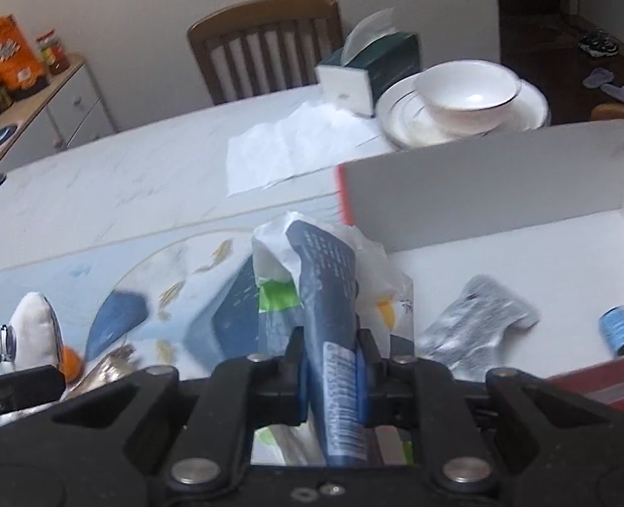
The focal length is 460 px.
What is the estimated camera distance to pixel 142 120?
4.725ft

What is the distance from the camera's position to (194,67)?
4.339 feet

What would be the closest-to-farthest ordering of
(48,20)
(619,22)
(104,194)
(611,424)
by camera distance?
1. (611,424)
2. (104,194)
3. (48,20)
4. (619,22)

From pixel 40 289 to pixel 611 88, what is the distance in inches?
95.44

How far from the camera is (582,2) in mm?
2334

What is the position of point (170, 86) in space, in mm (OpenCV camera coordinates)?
(-457, -527, 1360)

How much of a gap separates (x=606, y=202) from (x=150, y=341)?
1.538 feet

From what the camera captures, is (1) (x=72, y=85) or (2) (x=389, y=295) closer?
(2) (x=389, y=295)

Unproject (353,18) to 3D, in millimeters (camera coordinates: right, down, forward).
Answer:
(117, -696, 1241)

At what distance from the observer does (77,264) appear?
0.535m

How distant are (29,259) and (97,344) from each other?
243 mm

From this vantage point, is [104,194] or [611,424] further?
[104,194]

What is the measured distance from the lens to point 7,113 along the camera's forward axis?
105.6 centimetres

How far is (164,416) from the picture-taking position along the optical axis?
3.17 inches

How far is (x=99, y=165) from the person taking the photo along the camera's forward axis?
2.333 ft

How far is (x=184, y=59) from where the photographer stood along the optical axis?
4.271 feet

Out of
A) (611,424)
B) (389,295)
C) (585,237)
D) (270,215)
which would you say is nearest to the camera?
(611,424)

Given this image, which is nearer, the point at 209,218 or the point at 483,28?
the point at 209,218

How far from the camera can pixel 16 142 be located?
2.969 feet

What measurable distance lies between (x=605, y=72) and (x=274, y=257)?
2.587m

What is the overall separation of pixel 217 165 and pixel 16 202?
418 mm

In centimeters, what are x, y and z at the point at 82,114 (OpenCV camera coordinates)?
(-69.5, -40.6, 122.0)

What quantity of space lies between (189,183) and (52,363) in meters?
0.427
